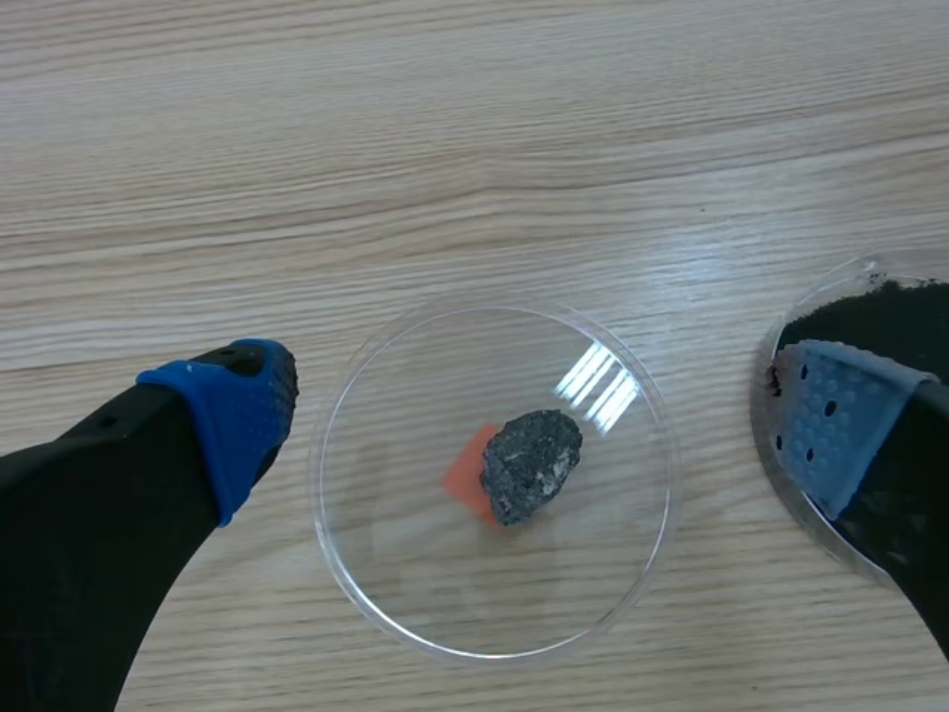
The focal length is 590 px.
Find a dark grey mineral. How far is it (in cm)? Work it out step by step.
Pixel: (531, 456)
Opposite edges: (489, 501), (572, 418)
Apparent size = sqrt((572 - 489)^2 + (501 - 418)^2) = 117 px
True size ≈ 3.0 cm
Distance from the camera = focal length * true size / apparent size = 590 * 3.0 / 117 = 15.1 cm
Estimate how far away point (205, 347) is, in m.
0.17
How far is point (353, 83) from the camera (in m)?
0.20
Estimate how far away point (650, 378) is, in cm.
16.5
